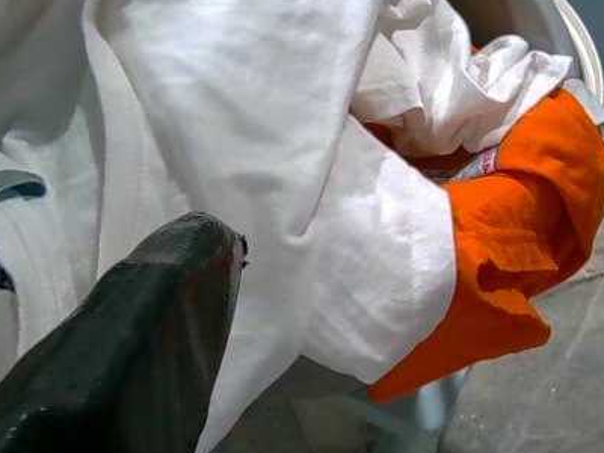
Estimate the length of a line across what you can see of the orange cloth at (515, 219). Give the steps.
Actual span ≈ 15.4 cm
Opposite edges: (463, 367), (562, 90)
Span in the image = sqrt((562 - 463)^2 + (367 - 90)^2) = 294 px
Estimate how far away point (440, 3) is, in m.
0.362
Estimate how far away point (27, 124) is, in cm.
26.3
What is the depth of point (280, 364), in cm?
25.5
